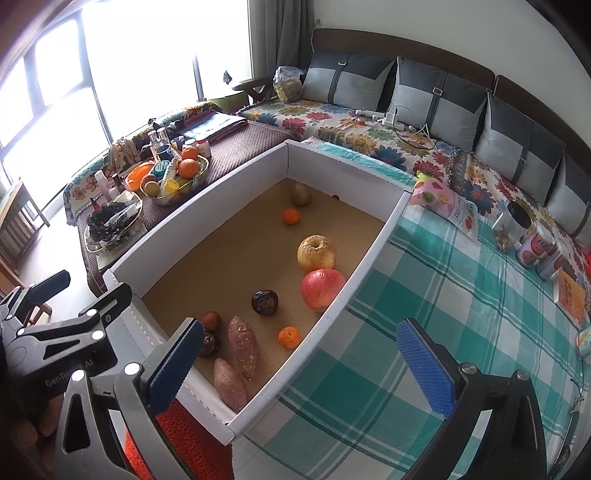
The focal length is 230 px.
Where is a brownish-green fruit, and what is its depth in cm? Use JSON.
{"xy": [301, 194], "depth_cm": 46.6}
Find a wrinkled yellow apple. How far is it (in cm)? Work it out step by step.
Pixel: (316, 253)
Edges: (297, 257), (335, 249)
Span in the image = √((335 - 297)² + (257 - 249)²) = 39 px
Actual span ≈ 6.3 cm
Distance from the camera = focal length · actual span / span in the image = 230 · 6.3 / 39 = 37.2 cm
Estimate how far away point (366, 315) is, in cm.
34.5
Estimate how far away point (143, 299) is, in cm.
35.0
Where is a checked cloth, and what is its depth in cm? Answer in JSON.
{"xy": [462, 306], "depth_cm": 34.3}
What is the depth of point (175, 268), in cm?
38.8
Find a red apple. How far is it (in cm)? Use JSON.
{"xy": [322, 288], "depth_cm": 30.3}
